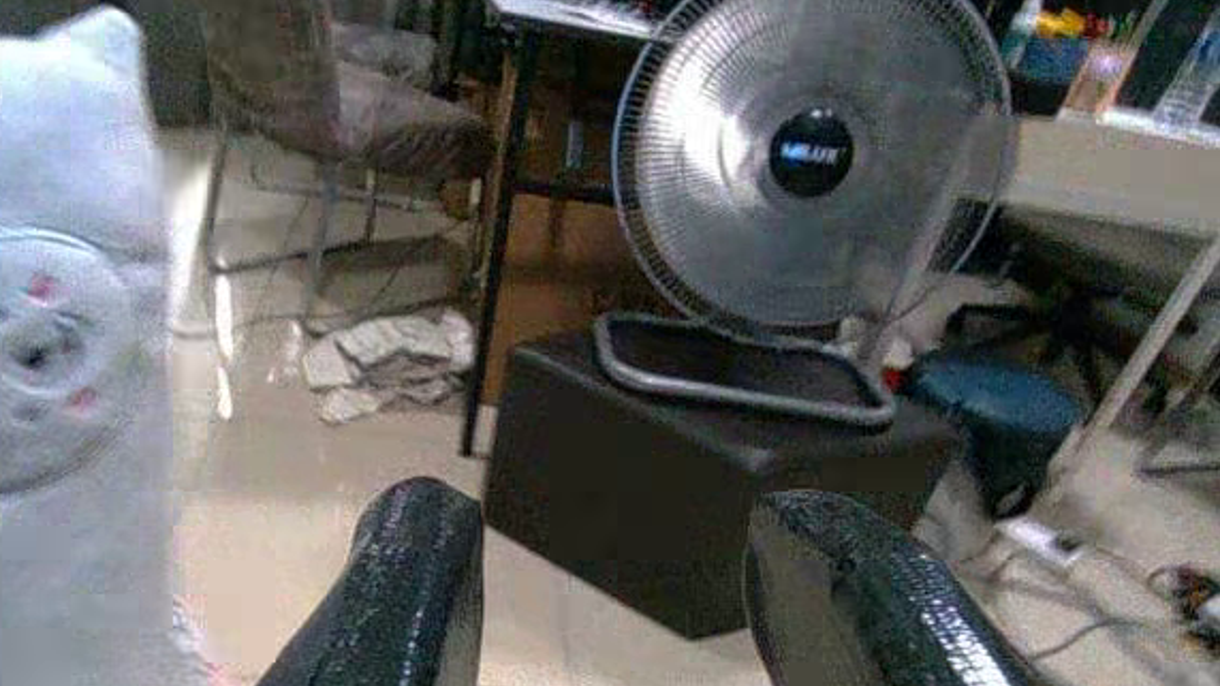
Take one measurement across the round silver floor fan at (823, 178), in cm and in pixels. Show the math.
True span ≈ 41.9 cm
Edges: (614, 146), (992, 205)
Span in the image = √((992 - 614)² + (205 - 146)²) = 383 px
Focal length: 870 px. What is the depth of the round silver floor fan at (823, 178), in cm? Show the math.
Depth = focal length · true span / span in the image = 870 · 41.9 / 383 = 95.2 cm
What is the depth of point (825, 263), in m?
0.982
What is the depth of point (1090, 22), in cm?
115.1
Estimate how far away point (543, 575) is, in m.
1.154
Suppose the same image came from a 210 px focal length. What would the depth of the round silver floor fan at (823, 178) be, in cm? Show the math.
Depth = focal length · true span / span in the image = 210 · 41.9 / 383 = 23.0 cm
